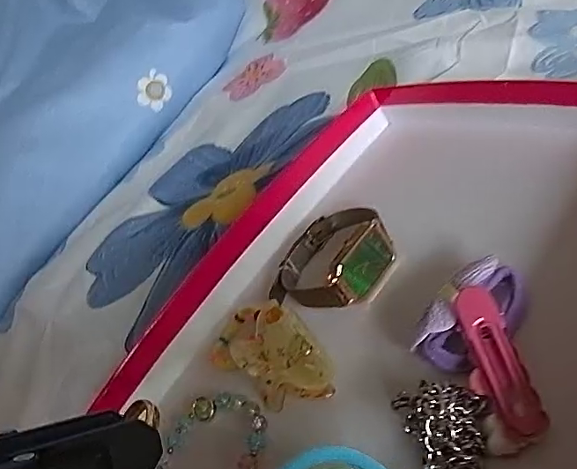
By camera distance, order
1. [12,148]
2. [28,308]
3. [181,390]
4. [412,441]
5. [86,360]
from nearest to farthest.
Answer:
[412,441], [181,390], [86,360], [28,308], [12,148]

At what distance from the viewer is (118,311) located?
0.399 metres

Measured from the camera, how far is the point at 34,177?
1.886 feet

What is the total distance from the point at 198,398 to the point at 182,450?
0.026 metres

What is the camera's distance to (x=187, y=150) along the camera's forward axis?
563mm

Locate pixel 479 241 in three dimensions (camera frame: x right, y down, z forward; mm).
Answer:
(83, 1, 229)

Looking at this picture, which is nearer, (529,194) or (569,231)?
(569,231)

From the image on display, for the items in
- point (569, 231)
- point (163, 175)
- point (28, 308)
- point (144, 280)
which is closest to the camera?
point (569, 231)

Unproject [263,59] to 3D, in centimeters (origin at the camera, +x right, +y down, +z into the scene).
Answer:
(-3.6, -21.1, 63.0)

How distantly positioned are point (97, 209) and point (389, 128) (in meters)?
0.379

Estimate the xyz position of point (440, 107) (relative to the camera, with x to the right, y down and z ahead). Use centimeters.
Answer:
(8.6, -7.9, 31.2)

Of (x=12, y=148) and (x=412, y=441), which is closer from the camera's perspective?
(x=412, y=441)

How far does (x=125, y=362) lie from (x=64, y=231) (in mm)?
371

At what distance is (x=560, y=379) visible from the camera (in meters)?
0.158

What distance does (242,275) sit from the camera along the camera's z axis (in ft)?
0.969

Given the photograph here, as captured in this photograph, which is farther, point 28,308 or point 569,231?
point 28,308

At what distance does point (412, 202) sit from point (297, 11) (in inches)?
18.14

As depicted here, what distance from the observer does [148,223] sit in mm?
469

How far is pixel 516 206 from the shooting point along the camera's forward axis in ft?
0.765

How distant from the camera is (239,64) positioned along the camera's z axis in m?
0.662

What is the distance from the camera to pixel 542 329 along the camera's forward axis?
0.582 feet

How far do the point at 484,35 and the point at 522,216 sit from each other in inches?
10.43
